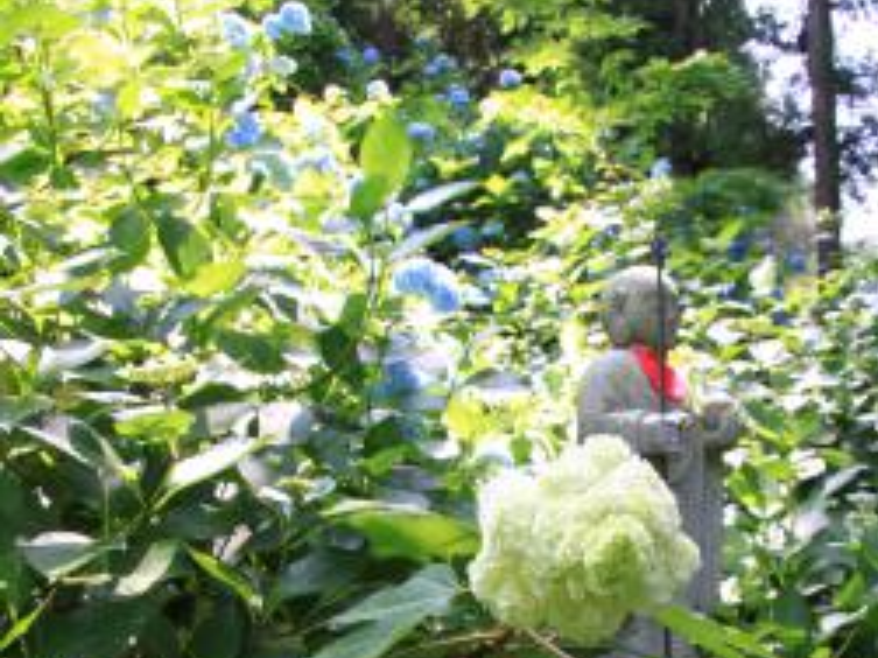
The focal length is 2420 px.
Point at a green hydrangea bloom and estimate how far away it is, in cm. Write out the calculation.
Location: (582, 544)
Opposite edges: (470, 572), (680, 519)
Span in the image = sqrt((680 - 470)^2 + (572 - 519)^2) = 217 px
Physical span ≈ 13.3 cm
Distance = focal length * physical span / span in the image = 2420 * 13.3 / 217 = 148.3 cm
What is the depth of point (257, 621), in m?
1.828
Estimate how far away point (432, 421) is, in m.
2.090
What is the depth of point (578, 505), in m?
1.481
